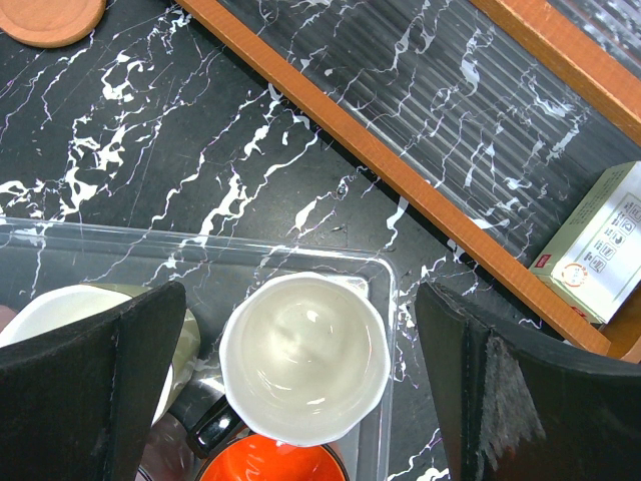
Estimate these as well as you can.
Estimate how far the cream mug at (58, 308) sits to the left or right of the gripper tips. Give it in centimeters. 11.7 cm to the left, more or less.
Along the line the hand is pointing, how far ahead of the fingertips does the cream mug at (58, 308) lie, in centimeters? Still 1.5 cm.
